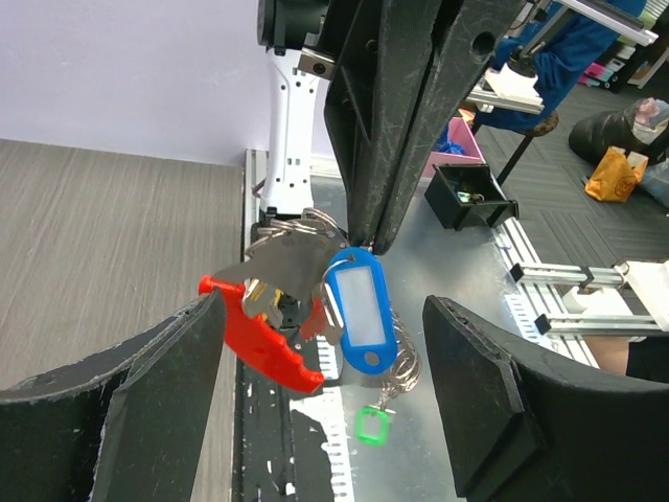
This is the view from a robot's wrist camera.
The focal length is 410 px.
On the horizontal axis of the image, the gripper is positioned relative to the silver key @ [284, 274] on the right.
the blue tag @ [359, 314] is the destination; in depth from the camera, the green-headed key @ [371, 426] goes closer
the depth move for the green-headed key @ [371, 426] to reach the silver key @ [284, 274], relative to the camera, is closer
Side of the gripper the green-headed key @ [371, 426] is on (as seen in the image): right
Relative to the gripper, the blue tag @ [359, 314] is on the right.
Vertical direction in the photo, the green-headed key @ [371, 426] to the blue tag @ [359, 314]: up.
